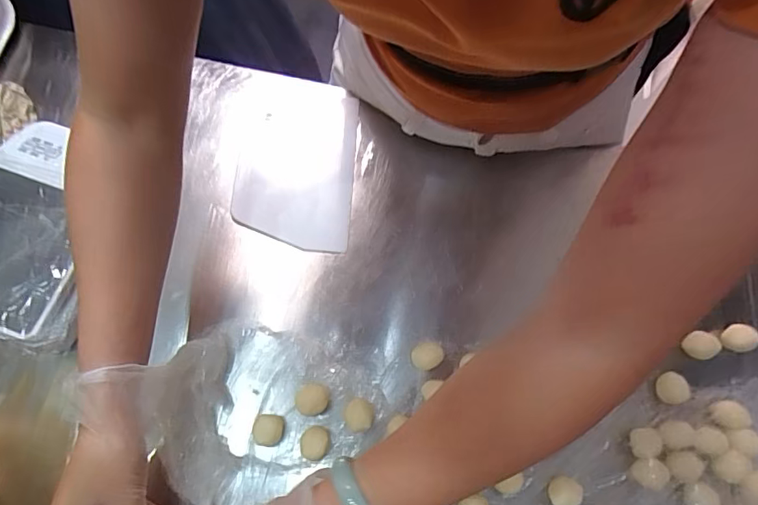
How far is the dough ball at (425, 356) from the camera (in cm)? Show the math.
Edges: (410, 356), (444, 356)
Real span ≈ 3.3 cm
Apparent span = 444 - 410 = 34 px
Focal length ≈ 480 px
Distance from the camera = focal length × real span / apparent span = 480 × 3.3 / 34 = 46.6 cm
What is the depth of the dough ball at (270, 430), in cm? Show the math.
Edges: (251, 430), (285, 430)
Real span ≈ 3.1 cm
Apparent span = 285 - 251 = 34 px
Distance from the camera = focal length × real span / apparent span = 480 × 3.1 / 34 = 43.8 cm
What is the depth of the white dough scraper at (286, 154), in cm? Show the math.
Edges: (295, 79), (295, 248)
Real span ≈ 18.9 cm
Apparent span = 248 - 79 = 169 px
Distance from the camera = focal length × real span / apparent span = 480 × 18.9 / 169 = 53.7 cm
